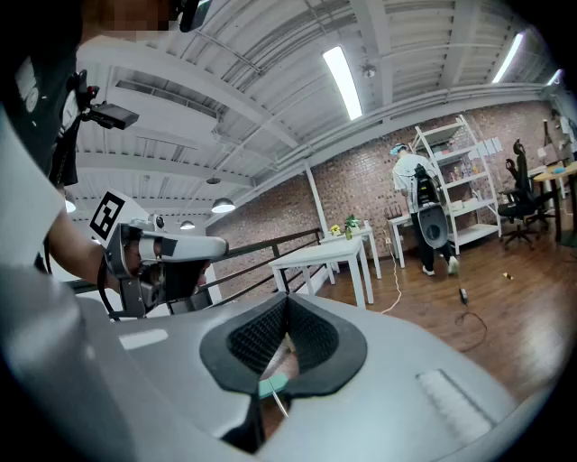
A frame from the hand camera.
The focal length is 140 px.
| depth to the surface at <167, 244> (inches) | 4.7 |
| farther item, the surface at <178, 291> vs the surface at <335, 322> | surface at <178, 291> |
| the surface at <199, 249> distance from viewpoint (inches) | 5.6 |
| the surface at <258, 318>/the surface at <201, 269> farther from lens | surface at <201, 269> |
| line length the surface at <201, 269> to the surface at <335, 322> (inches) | 6.8 |
